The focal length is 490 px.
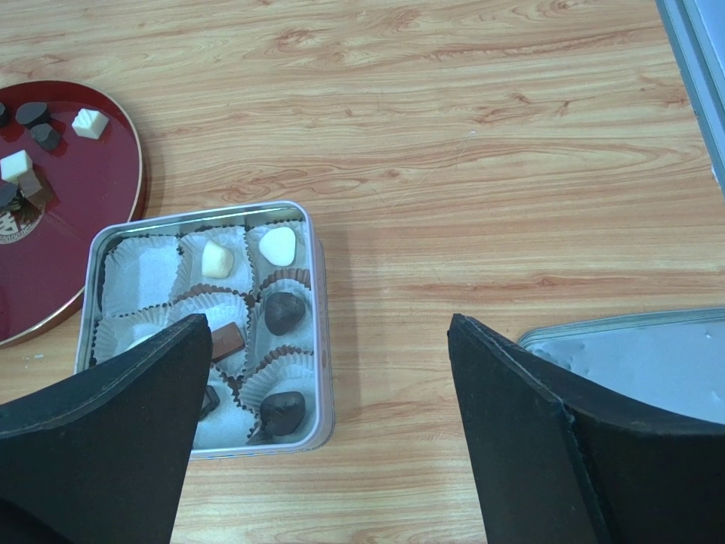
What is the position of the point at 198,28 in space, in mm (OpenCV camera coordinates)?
(-188, -279, 540)

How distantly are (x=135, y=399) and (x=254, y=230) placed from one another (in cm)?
32.0

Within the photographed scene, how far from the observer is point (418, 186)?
435 mm

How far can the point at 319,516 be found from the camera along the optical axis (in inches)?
13.48

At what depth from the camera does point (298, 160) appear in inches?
18.03

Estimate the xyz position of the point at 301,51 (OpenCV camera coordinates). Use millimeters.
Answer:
(-65, -233, 510)

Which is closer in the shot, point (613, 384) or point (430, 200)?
point (613, 384)

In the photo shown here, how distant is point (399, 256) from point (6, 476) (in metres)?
0.366

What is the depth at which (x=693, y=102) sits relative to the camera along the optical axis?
1.456ft

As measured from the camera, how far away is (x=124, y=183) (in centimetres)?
46.2

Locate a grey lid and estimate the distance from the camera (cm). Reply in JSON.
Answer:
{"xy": [670, 363], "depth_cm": 36.0}

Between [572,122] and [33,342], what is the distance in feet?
1.706

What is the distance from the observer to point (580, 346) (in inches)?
14.55

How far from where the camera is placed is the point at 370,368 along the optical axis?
0.379 meters

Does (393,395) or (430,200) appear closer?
(393,395)

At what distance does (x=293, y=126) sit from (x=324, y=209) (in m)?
0.101

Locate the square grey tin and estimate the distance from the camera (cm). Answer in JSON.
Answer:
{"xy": [320, 340], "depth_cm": 34.6}

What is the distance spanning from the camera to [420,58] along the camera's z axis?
0.490m

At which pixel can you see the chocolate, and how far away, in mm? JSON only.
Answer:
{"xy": [19, 179], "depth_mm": 456}
